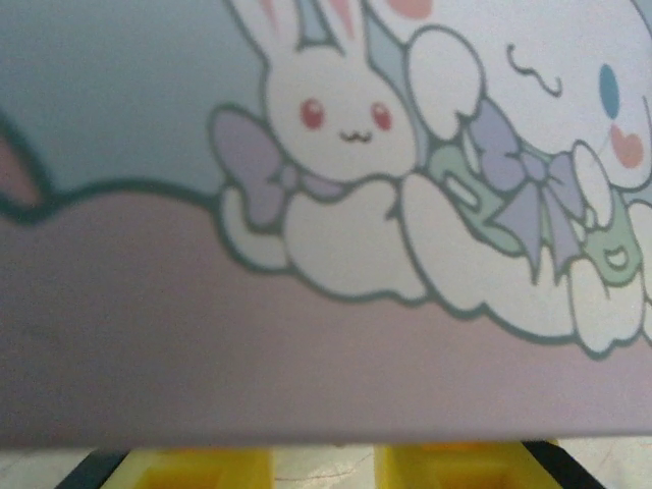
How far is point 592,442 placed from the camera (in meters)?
0.173

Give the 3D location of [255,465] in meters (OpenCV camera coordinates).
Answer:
(-0.010, 0.032, 0.058)

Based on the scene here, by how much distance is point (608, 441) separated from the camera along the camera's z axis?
17.9 cm

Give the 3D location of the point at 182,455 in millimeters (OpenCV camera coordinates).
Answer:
(-20, 31, 58)

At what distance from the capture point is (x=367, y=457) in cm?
11.3

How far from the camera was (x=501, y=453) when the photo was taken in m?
0.058

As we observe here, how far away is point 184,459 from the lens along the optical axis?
0.190ft

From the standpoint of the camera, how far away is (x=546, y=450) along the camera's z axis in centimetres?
5.9

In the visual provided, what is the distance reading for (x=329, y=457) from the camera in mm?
107

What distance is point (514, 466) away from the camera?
0.056m

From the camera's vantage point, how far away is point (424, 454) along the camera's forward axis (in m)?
0.058
